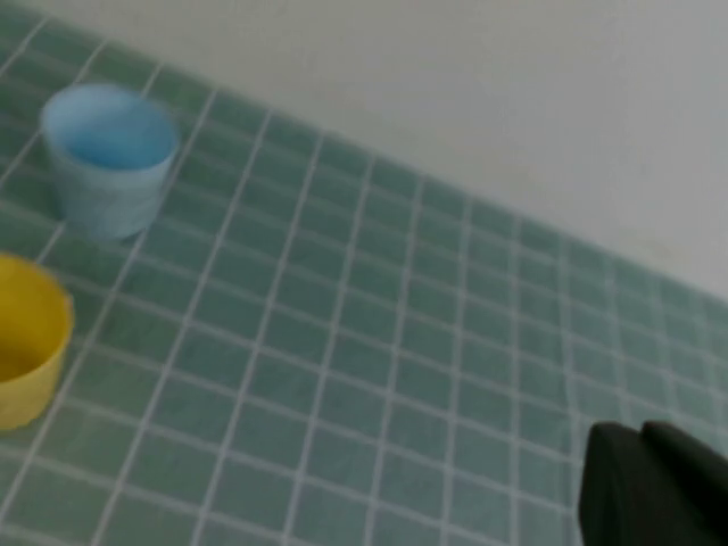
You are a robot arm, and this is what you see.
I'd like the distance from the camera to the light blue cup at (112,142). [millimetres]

479 millimetres

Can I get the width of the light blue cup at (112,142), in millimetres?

77 millimetres

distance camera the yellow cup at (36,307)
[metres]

0.371 metres

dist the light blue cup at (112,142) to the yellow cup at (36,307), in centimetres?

15.4 centimetres

